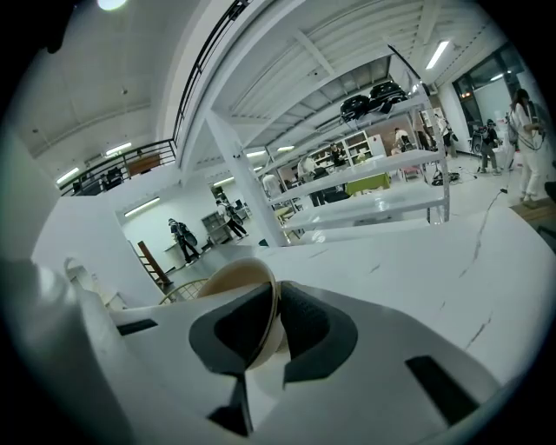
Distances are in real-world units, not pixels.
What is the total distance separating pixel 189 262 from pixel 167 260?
2.631ft

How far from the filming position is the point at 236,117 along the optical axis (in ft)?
7.480

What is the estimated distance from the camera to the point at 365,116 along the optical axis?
2.348 feet

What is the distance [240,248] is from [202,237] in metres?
2.226

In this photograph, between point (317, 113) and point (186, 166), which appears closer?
point (317, 113)

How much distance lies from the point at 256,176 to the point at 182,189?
3906mm

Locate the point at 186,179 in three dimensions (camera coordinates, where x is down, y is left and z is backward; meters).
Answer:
(-1.248, 2.886, -3.545)

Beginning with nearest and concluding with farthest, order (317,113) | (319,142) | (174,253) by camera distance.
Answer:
(319,142)
(317,113)
(174,253)

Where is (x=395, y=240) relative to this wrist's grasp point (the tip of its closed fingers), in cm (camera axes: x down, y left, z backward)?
(-1.1, -24.1, -10.1)

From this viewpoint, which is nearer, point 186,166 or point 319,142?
point 319,142

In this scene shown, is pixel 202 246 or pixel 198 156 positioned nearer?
pixel 198 156

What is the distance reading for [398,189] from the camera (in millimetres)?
1205

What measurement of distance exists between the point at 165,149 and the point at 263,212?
3845 mm

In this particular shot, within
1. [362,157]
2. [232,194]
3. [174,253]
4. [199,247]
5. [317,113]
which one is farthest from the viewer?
[232,194]

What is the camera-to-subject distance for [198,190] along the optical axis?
4.418 metres

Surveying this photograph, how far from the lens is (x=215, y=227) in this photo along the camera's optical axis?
4.760 metres

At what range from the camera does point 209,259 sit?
3246mm

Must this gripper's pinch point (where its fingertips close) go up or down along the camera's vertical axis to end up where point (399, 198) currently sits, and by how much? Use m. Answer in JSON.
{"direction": "up", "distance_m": 0.258}

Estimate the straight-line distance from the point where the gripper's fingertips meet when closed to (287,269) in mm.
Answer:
222

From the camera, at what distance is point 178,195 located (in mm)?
3912

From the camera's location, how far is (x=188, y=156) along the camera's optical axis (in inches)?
97.25

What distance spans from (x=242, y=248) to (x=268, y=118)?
3.331 meters

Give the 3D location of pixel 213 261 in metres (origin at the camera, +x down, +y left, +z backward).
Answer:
(1.059, 1.626, -3.014)

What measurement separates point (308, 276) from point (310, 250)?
0.096 meters

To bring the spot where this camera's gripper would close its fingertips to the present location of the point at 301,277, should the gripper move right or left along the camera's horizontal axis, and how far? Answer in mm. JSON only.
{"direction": "right", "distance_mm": 56}

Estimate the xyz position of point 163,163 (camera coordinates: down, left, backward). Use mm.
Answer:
(-1601, 3307, -2910)

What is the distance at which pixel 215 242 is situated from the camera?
4.648m
